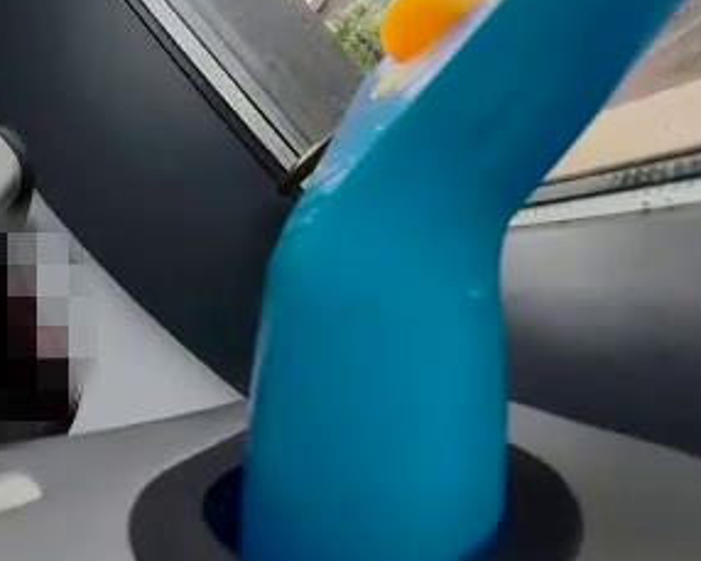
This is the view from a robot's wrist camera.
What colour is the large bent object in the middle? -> Blue
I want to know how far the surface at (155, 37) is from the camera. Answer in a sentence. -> I'd say 18.6 centimetres.
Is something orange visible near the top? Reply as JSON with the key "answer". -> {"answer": "yes"}
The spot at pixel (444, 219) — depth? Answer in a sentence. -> It's about 5.0 centimetres away.
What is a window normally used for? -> Letting in light and seeing outside
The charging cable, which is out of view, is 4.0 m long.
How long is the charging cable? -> The charging cable is 4.0 m long.
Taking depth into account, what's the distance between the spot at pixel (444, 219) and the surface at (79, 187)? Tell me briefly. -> Somewhere around 22.1 centimetres.
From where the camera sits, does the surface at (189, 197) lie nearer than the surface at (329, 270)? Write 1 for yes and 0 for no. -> 0
